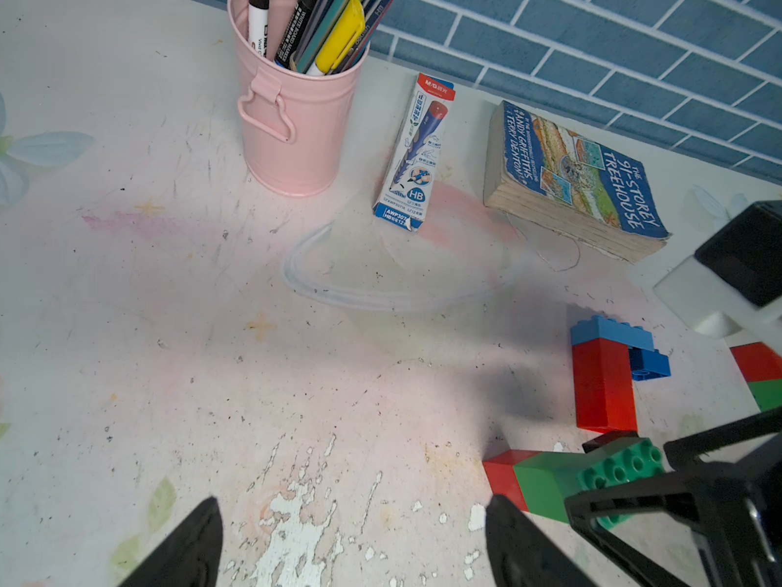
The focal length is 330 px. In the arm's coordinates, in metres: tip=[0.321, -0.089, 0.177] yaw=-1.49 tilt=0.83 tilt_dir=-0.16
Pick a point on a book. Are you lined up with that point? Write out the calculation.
Book: at (557, 180)
Spot straight below the gripper: (297, 461)
Error right in the picture ≈ 0.268 m
Error up in the picture ≈ 0.264 m
Picture right, in the arm's axes = (cos(yaw), sin(yaw)) = (cos(-1.49), sin(-1.49)) = (0.081, -0.997)
Picture up, in the arm's axes = (-sin(yaw), cos(yaw)) = (0.997, 0.081)
Move = error right × picture right + error up × picture up = 0.268 × (0.081, -0.997) + 0.264 × (0.997, 0.081) = (0.285, -0.246) m
Target = tip + move = (0.321, -0.089) + (0.285, -0.246) = (0.606, -0.335) m
Distance to move = √(0.285² + (-0.246)²) = 0.376 m
Lined up (within 0.02 m)? 0.376 ≥ 0.02, so no
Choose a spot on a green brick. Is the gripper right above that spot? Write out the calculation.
Green brick: at (554, 475)
Spot straight below the gripper: (297, 461)
Error right in the picture ≈ 0.152 m
Error up in the picture ≈ -0.006 m
Picture right, in the arm's axes = (cos(yaw), sin(yaw)) = (cos(-1.49), sin(-1.49)) = (0.081, -0.997)
Picture up, in the arm's axes = (-sin(yaw), cos(yaw)) = (0.997, 0.081)
Move = error right × picture right + error up × picture up = 0.152 × (0.081, -0.997) + (-0.006) × (0.997, 0.081) = (0.006, -0.152) m
Target = tip + move = (0.321, -0.089) + (0.006, -0.152) = (0.327, -0.241) m
Distance to move = √(0.006² + (-0.152)²) = 0.152 m
Lined up (within 0.02 m)? 0.152 ≥ 0.02, so no
